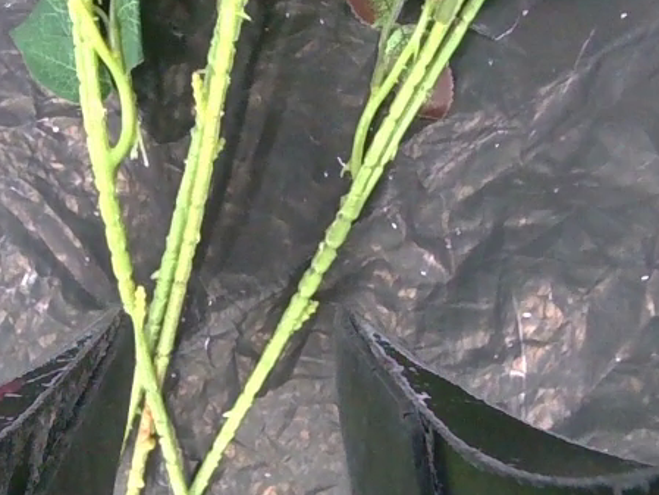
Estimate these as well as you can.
> Left of the end effector or right of it, where's the thin green rose stem located at (445, 35)?
right
> What direction, left or right, puts the gripper in line with the black wrapping sheet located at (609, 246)?
right
> the depth at the thin green rose stem located at (445, 35)? (Unit: mm)
185
> How far should I advance the hand so its fingertips are level with the black wrapping sheet? (Unit: mm)
39
